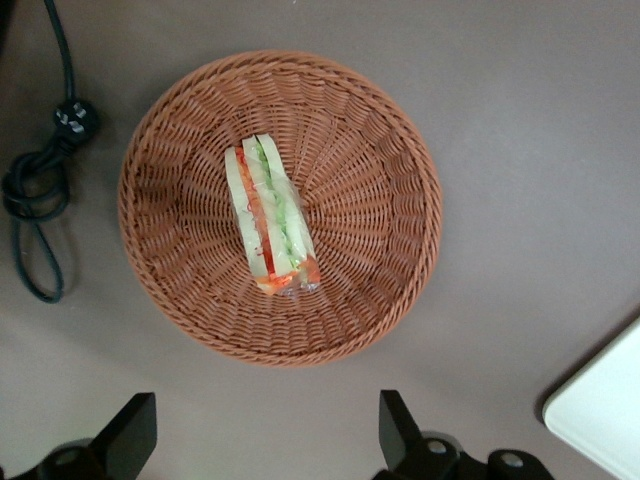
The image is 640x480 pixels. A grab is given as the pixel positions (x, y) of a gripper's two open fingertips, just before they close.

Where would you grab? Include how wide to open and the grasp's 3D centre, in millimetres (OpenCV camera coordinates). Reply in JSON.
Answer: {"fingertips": [[237, 259], [321, 223]], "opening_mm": 74, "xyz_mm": [-35, -3, 307]}

